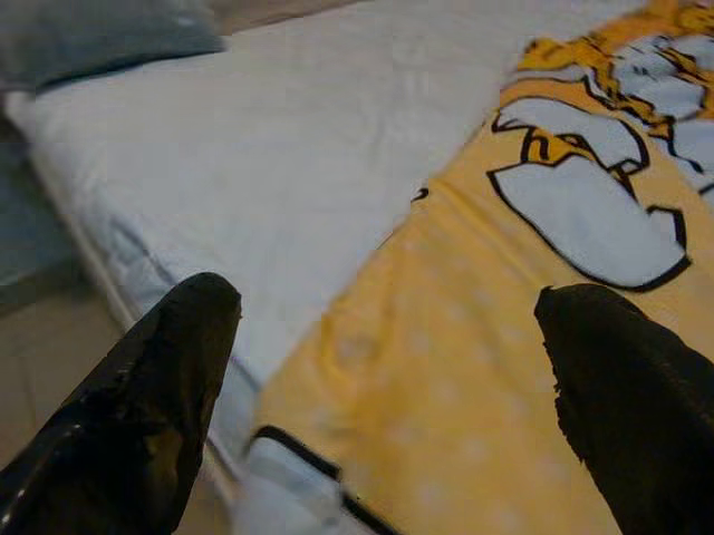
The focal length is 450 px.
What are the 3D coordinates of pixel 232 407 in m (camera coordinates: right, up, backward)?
(-0.082, -0.098, -0.306)

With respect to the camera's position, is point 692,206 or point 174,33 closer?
point 692,206

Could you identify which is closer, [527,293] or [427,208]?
[527,293]

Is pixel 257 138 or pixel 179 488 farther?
pixel 257 138

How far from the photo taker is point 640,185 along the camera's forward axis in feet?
1.084

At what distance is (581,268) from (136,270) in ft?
1.217

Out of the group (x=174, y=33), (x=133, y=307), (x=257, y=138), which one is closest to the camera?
(x=133, y=307)

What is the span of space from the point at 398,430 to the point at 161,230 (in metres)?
0.330

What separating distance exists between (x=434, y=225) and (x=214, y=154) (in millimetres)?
362

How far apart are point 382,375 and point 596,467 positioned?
0.489 ft

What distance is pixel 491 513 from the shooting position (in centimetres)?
17.7

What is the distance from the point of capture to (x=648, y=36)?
2.322ft

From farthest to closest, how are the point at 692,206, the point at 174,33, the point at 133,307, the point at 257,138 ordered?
the point at 174,33, the point at 257,138, the point at 133,307, the point at 692,206

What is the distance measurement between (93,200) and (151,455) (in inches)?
21.64

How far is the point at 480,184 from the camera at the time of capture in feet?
1.067

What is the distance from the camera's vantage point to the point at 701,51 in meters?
0.617

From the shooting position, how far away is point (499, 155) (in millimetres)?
351

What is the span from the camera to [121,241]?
458 mm

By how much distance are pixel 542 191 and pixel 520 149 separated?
0.056 metres

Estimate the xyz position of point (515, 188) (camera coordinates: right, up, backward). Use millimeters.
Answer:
(114, 53, -315)

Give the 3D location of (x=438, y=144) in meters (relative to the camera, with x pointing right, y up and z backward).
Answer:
(0.096, 0.135, -0.507)

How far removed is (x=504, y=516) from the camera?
0.175m

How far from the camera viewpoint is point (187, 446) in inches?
2.77
